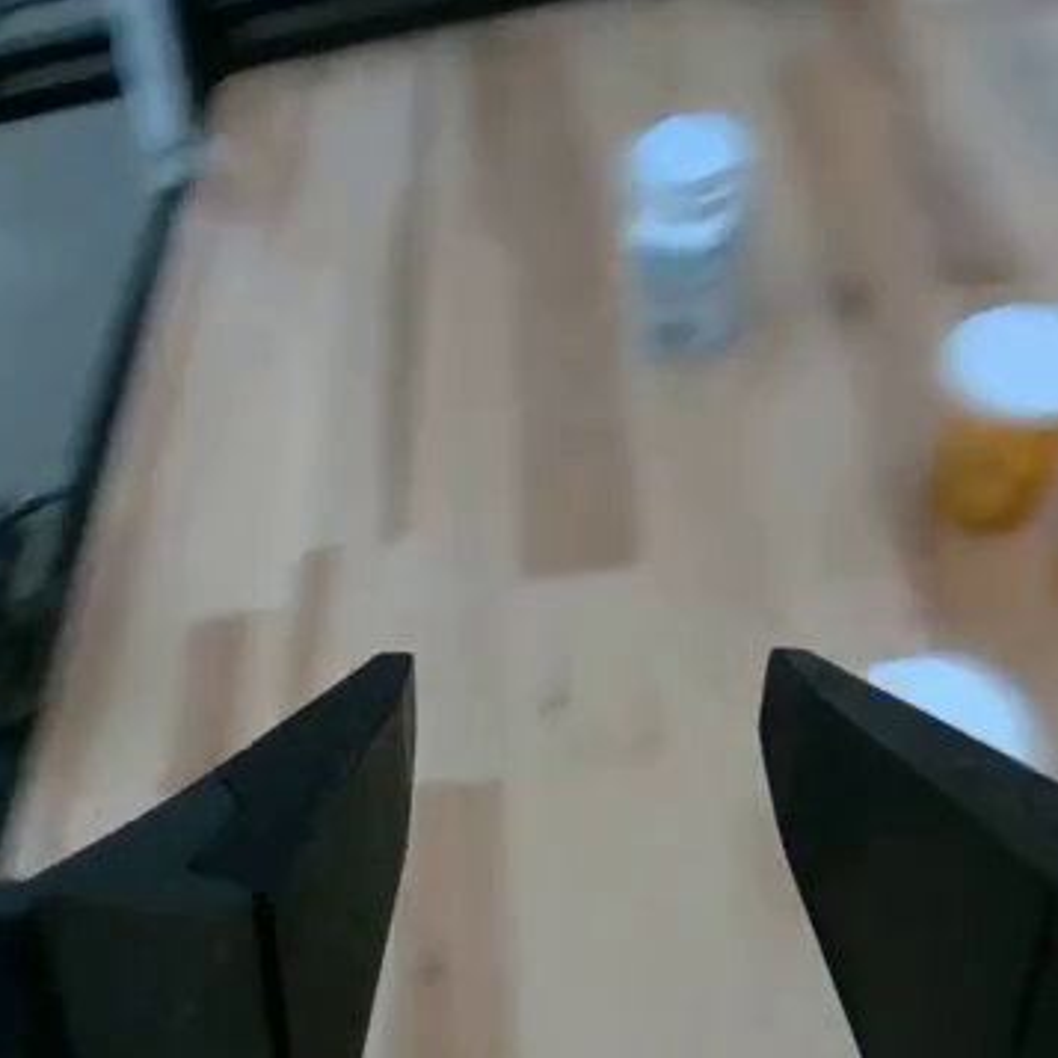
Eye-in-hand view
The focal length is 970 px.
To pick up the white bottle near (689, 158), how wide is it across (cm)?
4.5 centimeters.
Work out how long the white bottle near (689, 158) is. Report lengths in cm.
9.1 centimeters.
